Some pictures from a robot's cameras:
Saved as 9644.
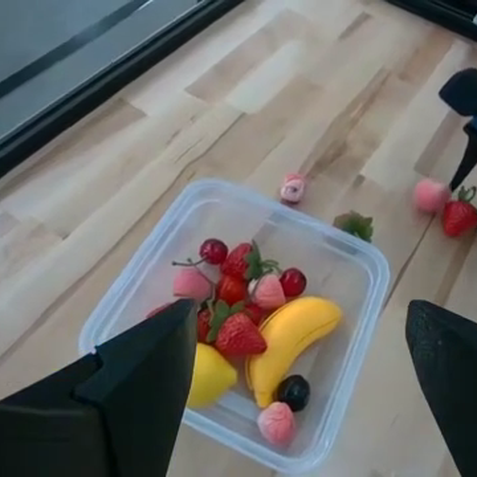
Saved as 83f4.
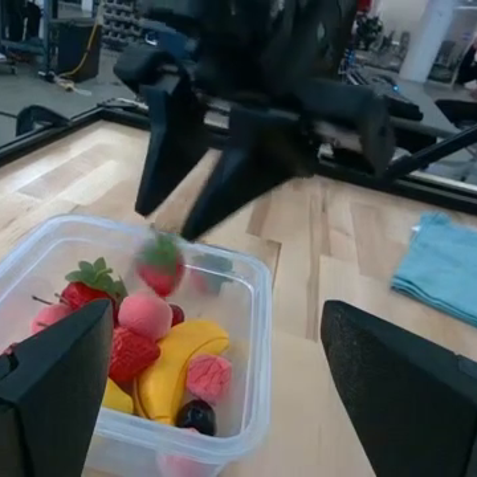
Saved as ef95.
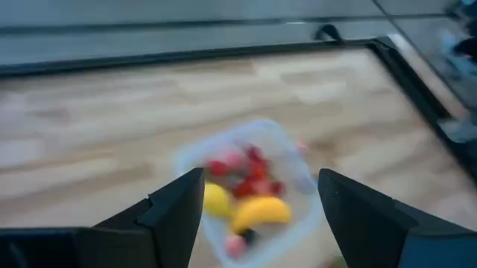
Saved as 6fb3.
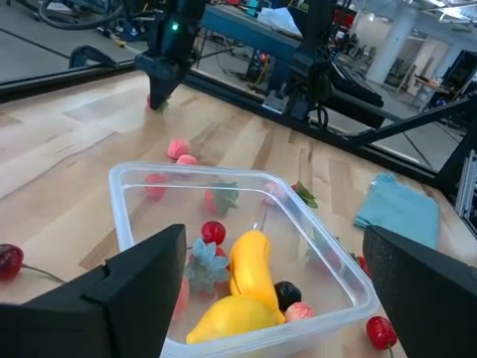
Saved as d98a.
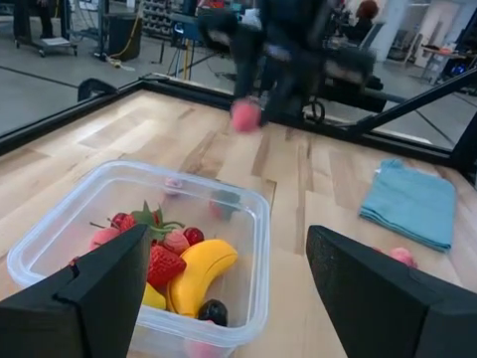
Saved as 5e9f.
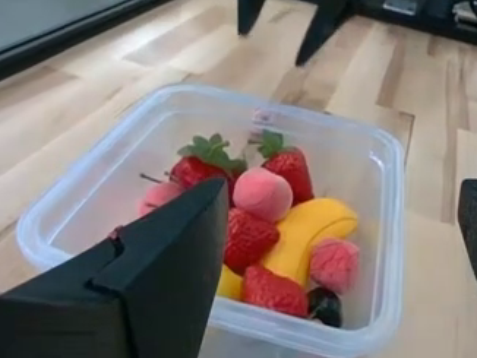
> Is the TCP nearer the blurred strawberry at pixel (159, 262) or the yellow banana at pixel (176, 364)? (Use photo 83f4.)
The yellow banana.
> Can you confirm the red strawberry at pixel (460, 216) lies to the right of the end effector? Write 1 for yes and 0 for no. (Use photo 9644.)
1
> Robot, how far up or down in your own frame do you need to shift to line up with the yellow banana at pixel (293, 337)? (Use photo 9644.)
14.0 centimeters down.
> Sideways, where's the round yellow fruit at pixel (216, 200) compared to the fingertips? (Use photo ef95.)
4.6 centimeters left.
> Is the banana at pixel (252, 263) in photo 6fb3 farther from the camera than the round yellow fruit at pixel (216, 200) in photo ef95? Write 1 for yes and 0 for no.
0
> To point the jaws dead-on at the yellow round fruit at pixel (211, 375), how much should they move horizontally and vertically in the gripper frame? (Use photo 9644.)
5.1 centimeters left / 14.7 centimeters down.
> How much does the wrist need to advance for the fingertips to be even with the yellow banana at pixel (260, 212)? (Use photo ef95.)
21.5 centimeters.
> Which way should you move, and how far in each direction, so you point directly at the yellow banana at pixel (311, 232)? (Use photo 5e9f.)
0.6 centimeters left / 11.6 centimeters down.
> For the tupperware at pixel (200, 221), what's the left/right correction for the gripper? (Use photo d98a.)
1.2 centimeters left.
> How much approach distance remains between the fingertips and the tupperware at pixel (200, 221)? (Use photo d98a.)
24.0 centimeters.
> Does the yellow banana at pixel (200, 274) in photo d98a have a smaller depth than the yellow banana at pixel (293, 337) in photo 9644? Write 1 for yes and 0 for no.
1
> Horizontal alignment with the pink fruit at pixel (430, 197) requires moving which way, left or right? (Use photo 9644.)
Right.
